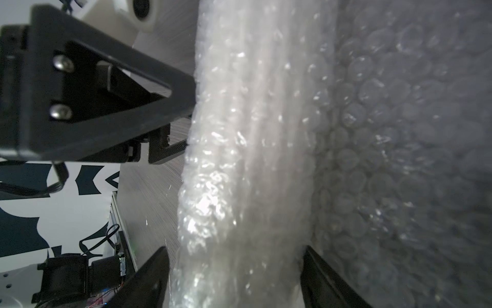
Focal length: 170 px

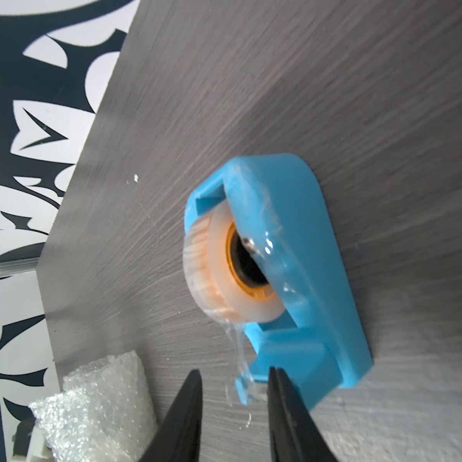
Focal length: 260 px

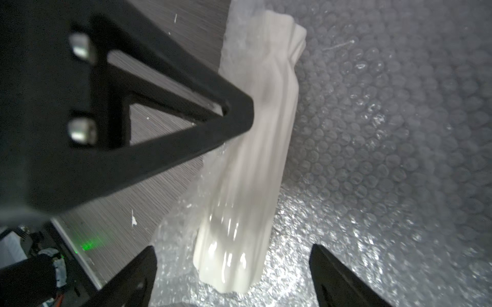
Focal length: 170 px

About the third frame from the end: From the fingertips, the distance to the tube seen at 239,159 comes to 0.054m.
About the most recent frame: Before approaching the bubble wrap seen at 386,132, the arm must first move 0.115m to the right and 0.042m up.
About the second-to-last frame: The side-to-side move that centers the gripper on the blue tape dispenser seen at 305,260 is 0.023m to the right.
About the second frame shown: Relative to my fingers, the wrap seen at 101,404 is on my left.
